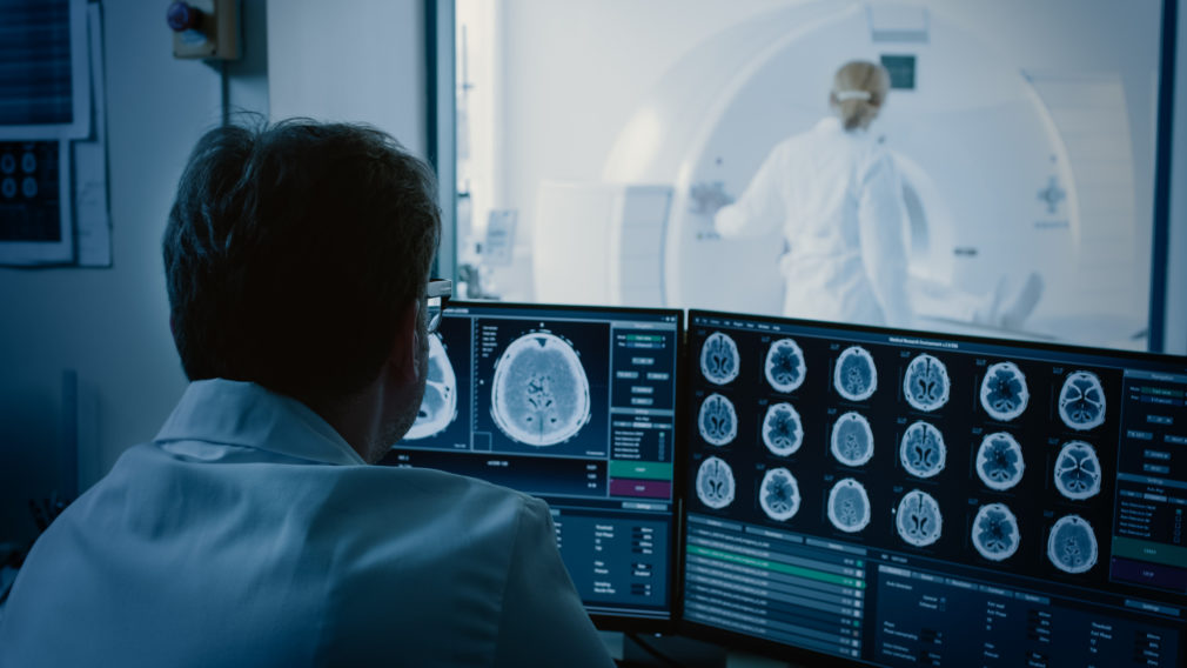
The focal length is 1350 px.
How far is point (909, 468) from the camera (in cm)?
127.9
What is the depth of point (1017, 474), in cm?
123.4
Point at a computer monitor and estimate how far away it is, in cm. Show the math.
Position in the image: (568, 435)
Edge pixels: (477, 302), (672, 610)
Span in pixels = sqrt((672 - 477)**2 + (610 - 302)**2) = 365 px
Actual span ~ 38.0 cm
Depth = focal length * actual span / span in pixels = 1350 * 38.0 / 365 = 140.5 cm
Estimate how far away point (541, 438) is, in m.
1.41
